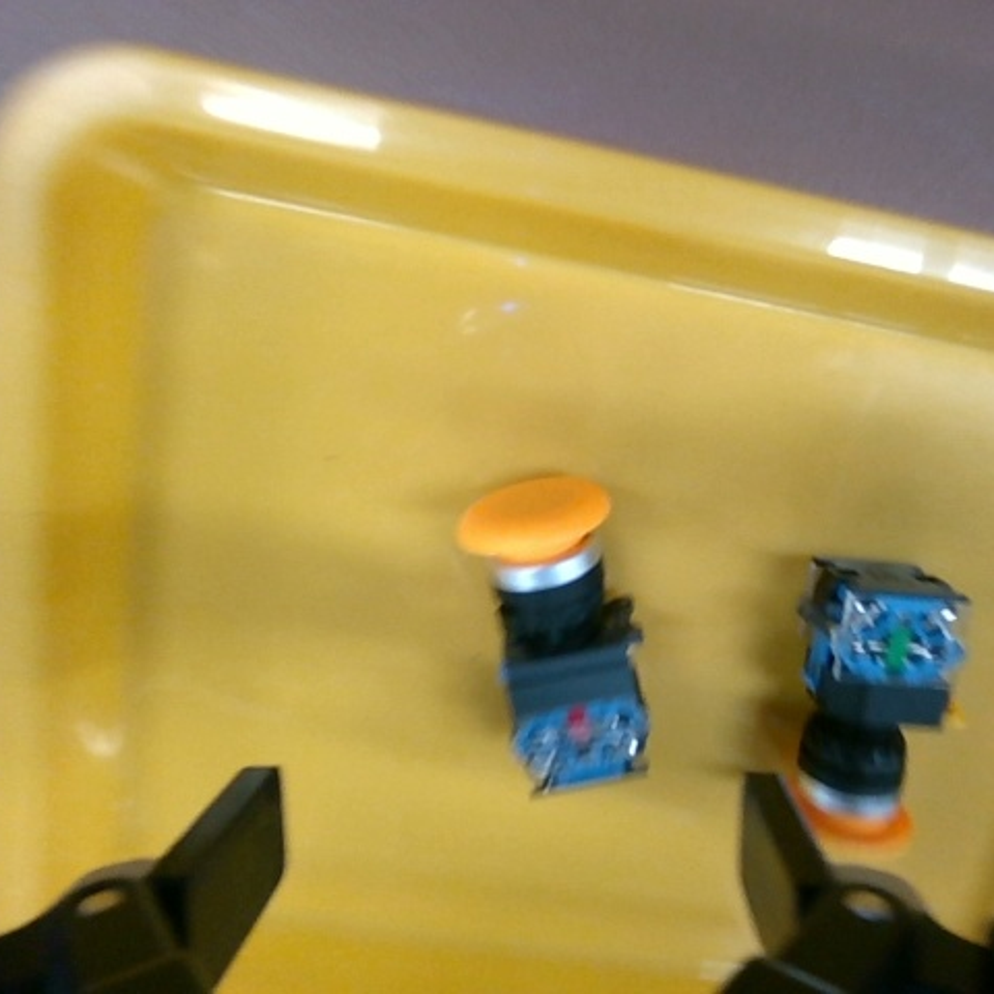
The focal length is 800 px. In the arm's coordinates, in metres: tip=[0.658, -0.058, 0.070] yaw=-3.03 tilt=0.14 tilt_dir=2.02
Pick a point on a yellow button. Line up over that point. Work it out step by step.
Yellow button: at (533, 518)
Where the gripper would land: (520, 688)
Gap right in the picture ≈ 0.005 m
Gap up in the picture ≈ 0.044 m
Picture right, in the arm's axes = (cos(yaw), sin(yaw)) = (cos(-3.03), sin(-3.03)) = (-0.994, -0.111)
Picture up, in the arm's axes = (-sin(yaw), cos(yaw)) = (0.111, -0.994)
Move = gap right × picture right + gap up × picture up = 0.005 × (-0.994, -0.111) + 0.044 × (0.111, -0.994) = (0.000, -0.044) m
Target = tip + move = (0.658, -0.058) + (0.000, -0.044) = (0.658, -0.102) m
Distance to move = √(0.000² + (-0.044)²) = 0.044 m
Lined up already (within 0.02 m)? 0.044 ≥ 0.02, so no
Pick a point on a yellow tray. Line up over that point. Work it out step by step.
Yellow tray: at (288, 315)
Where the gripper would land: (520, 688)
Gap right in the picture ≈ -0.057 m
Gap up in the picture ≈ 0.094 m
Picture right, in the arm's axes = (cos(yaw), sin(yaw)) = (cos(-3.03), sin(-3.03)) = (-0.994, -0.111)
Picture up, in the arm's axes = (-sin(yaw), cos(yaw)) = (0.111, -0.994)
Move = gap right × picture right + gap up × picture up = -0.057 × (-0.994, -0.111) + 0.094 × (0.111, -0.994) = (0.067, -0.087) m
Target = tip + move = (0.658, -0.058) + (0.067, -0.087) = (0.725, -0.145) m
Distance to move = √(0.067² + (-0.087)²) = 0.110 m
Lined up already (within 0.02 m)? 0.110 ≥ 0.02, so no
